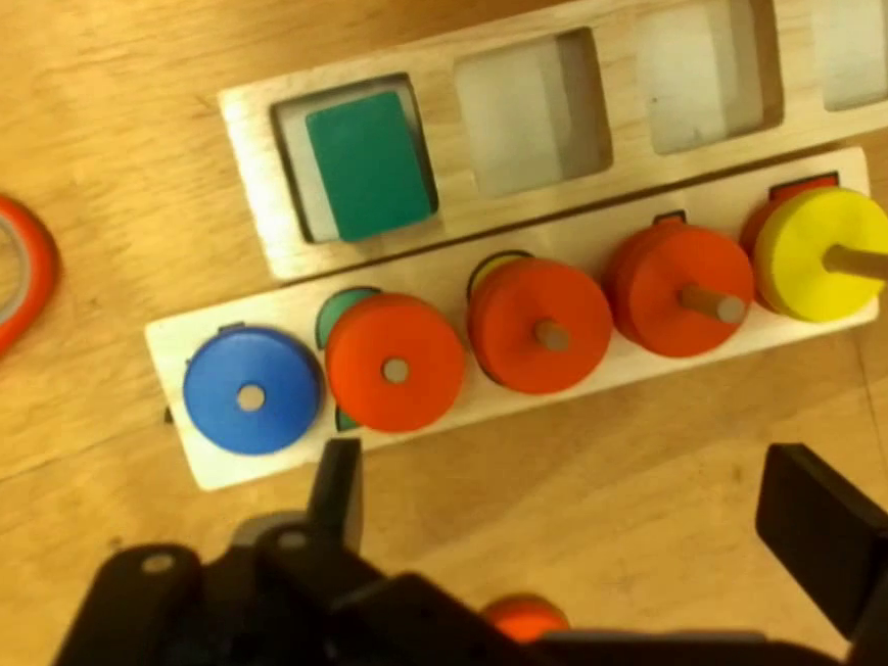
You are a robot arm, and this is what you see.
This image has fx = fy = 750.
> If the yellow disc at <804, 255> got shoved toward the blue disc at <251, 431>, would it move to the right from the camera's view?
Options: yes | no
no
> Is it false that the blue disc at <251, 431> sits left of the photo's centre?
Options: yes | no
no
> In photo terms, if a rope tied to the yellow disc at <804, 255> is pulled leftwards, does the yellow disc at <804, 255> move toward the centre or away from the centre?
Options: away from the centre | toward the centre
toward the centre
